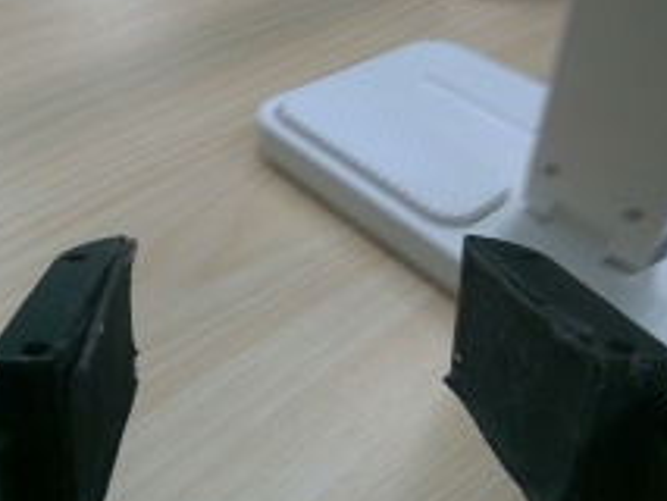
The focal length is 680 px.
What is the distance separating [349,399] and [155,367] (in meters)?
0.057

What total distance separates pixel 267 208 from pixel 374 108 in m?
0.060

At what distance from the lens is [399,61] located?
30.7 centimetres

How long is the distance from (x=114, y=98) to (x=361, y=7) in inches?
6.24

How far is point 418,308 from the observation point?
224 millimetres

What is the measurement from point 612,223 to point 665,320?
4.2cm

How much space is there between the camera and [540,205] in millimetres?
204

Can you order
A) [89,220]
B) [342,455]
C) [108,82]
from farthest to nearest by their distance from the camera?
[108,82] → [89,220] → [342,455]

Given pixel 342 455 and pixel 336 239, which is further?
pixel 336 239

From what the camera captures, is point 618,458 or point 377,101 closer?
point 618,458

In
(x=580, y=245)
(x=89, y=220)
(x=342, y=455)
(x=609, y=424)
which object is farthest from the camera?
(x=89, y=220)

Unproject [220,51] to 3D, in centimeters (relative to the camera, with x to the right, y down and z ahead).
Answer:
(-5.6, -9.9, 33.2)

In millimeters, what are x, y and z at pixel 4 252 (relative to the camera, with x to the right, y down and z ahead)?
(-113, 1, 220)

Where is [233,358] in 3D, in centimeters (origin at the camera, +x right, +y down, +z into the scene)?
(-3.0, 3.2, 20.1)

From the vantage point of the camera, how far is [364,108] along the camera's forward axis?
269 mm

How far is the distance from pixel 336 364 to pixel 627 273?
87 millimetres

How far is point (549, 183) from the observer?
0.641 ft

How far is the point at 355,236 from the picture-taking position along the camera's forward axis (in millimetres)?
245

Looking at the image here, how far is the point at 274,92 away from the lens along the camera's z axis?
309 mm

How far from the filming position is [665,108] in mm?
159

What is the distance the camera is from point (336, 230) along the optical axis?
0.807 ft

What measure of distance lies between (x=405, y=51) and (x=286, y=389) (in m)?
0.182
